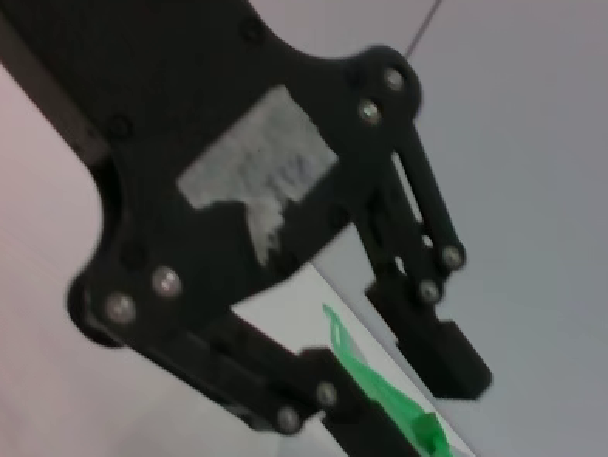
What's the camera's distance to pixel (464, 47) in millimeters? Leave out the unit. 543
Depth to pixel (446, 154), please. (in millimeters) Leave out the unit. 553
Please compute the straight-line distance between pixel (446, 154) and pixel (500, 192). (in millimeters) Leave out the unit. 46
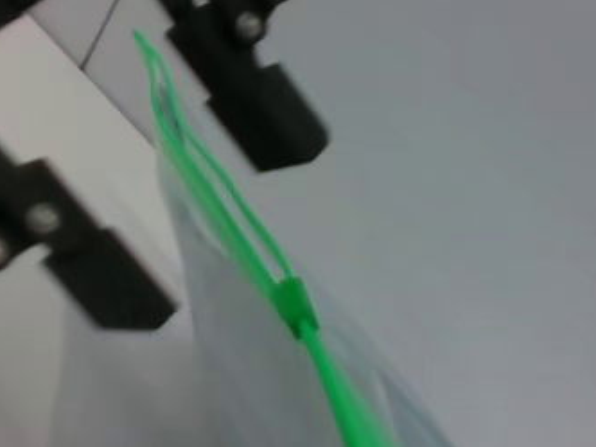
What's the camera's distance to pixel (587, 431) in millimeters? Leave out the unit. 468
Depth to pixel (584, 257), please. (in millimeters) Leave out the unit. 460
Please compute the straight-line distance between pixel (106, 103) and pixel (587, 431). (in millimeters) Leave out the unit. 297
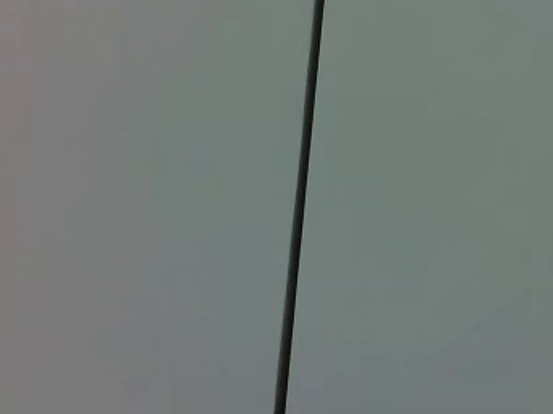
What's the camera's distance to pixel (360, 101) in millimeters? Leave out the unit. 338
Depth to pixel (362, 21), please. (in millimeters) Leave out the unit. 336
Please compute the straight-line distance between pixel (303, 53) and pixel (270, 255). (in millimeters) Leave out the unit. 73
